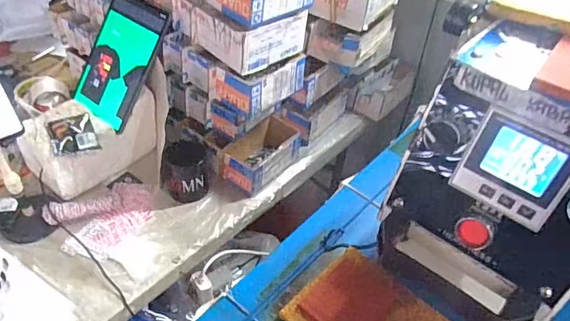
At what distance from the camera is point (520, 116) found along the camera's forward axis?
334 mm

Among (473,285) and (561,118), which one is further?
(473,285)

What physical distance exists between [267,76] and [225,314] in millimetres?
449

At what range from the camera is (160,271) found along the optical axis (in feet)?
2.57

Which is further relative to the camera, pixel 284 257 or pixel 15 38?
pixel 15 38

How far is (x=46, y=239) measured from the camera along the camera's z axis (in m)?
0.82

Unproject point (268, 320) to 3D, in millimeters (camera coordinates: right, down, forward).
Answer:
(-19, 187, 533)

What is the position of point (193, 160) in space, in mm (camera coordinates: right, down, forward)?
(-182, 0, 902)

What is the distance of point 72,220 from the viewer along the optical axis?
0.84m

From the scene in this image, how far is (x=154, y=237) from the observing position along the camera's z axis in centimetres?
84.8

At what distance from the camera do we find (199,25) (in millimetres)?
833

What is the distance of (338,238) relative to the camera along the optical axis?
2.044 ft

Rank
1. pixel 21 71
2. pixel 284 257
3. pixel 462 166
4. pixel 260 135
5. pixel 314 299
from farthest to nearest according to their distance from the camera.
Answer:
pixel 21 71, pixel 260 135, pixel 284 257, pixel 314 299, pixel 462 166

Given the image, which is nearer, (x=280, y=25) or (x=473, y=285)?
(x=473, y=285)

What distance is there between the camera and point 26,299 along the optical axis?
734 mm

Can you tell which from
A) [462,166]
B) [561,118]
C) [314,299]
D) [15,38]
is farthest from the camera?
[15,38]

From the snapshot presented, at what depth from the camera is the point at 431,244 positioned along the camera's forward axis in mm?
404

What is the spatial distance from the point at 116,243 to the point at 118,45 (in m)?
0.39

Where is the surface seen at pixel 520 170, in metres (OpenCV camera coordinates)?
(0.170, 0.008, 0.343)

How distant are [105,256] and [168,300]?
0.18 m

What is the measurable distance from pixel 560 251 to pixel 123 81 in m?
0.81

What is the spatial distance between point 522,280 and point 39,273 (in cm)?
74.9

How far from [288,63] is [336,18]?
6.96 inches
